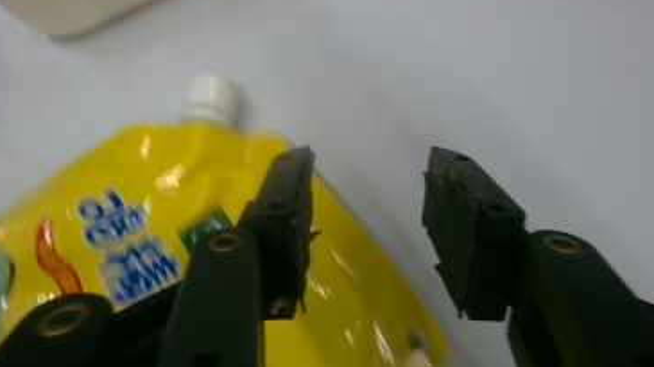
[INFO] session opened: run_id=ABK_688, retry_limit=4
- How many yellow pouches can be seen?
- Just one
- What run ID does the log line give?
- The run ID is ABK_688.
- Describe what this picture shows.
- A black two-fingered gripper is open above a shiny yellow pouch with blue and white lettering, lying on a pale surface.
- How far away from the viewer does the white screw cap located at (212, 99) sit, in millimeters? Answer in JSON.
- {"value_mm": 168}
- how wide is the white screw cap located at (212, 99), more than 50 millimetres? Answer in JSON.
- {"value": false}
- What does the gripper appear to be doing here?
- It seems to be reaching toward the pouch, perhaps to pick it up.
